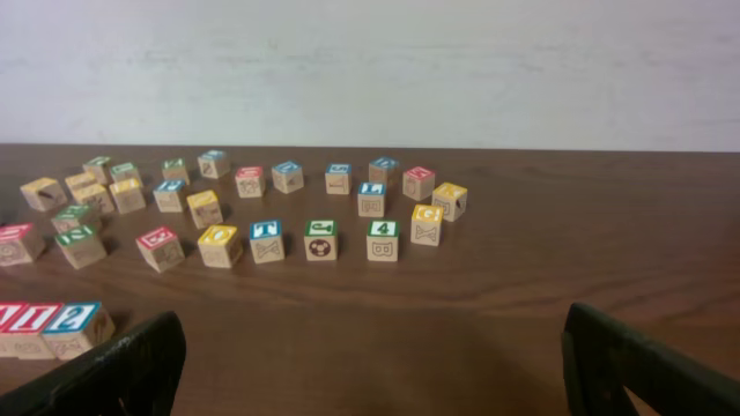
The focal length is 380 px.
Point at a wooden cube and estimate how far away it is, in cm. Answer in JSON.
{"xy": [44, 195], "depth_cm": 46.4}
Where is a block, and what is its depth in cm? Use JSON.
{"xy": [81, 328], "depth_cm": 27.0}
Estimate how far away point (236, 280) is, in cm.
35.5
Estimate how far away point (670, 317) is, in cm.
30.3
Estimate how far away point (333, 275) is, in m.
0.358
